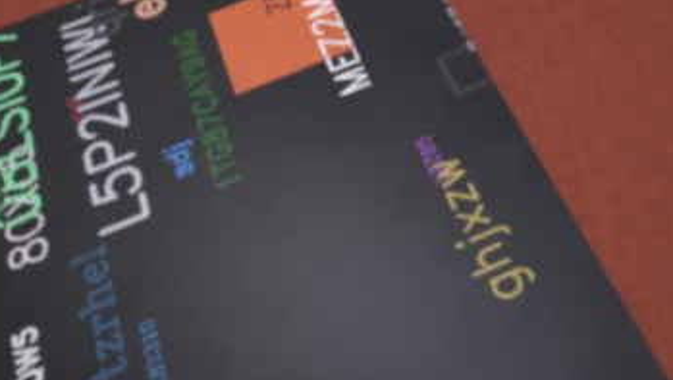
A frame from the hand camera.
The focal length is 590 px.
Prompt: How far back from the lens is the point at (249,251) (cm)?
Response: Its depth is about 31.0 centimeters.

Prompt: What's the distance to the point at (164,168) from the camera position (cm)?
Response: Roughly 35.5 centimeters.

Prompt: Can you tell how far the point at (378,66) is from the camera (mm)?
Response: That's 350 millimeters.

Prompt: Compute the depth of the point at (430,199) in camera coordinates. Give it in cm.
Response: It's 29.3 centimeters away.

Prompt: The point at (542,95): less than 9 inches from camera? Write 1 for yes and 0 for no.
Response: 0

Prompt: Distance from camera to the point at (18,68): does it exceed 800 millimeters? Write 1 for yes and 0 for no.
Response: 0

